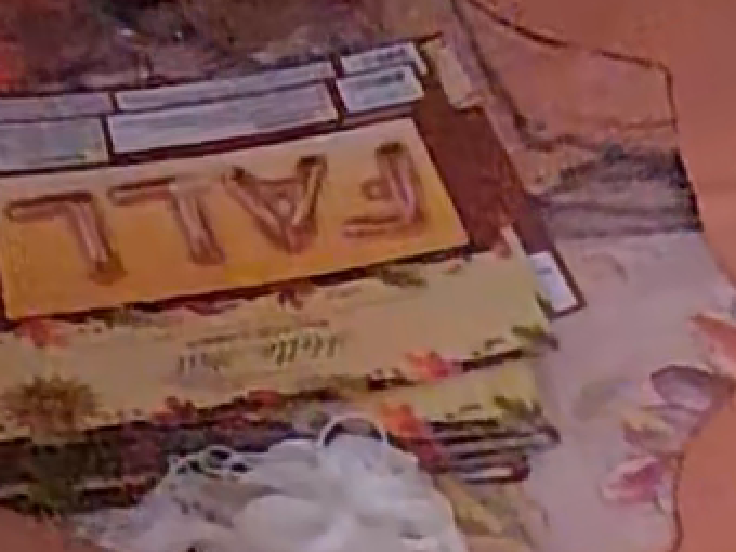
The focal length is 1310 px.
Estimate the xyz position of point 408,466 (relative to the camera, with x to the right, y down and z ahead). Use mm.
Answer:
(13, 62, 423)

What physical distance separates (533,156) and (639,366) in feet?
0.337

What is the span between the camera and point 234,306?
45.9cm

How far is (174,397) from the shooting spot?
0.436m

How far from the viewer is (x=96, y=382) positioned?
435 millimetres

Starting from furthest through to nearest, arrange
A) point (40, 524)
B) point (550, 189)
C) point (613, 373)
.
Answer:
point (550, 189), point (613, 373), point (40, 524)

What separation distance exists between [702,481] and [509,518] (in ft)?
0.237

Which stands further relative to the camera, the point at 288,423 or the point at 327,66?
the point at 327,66

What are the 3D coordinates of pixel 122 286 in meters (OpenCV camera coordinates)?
(-0.087, 0.004, 0.462)

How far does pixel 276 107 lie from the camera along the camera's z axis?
0.536m

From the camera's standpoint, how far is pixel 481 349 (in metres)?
0.456

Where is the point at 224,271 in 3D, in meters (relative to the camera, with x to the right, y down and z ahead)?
(-0.052, -0.002, 0.471)

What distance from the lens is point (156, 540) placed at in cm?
40.4

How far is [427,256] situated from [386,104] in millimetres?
86

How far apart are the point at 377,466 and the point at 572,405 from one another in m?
0.094

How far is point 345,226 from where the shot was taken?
1.611 feet

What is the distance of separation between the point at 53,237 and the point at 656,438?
0.230 meters

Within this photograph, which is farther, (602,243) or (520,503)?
(602,243)

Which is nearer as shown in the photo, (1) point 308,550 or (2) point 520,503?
(1) point 308,550

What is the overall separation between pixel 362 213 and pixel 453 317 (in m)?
0.059

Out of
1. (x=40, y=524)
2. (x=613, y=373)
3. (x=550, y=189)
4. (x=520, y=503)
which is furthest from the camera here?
(x=550, y=189)

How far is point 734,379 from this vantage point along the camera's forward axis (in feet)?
1.615

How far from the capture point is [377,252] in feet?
1.583
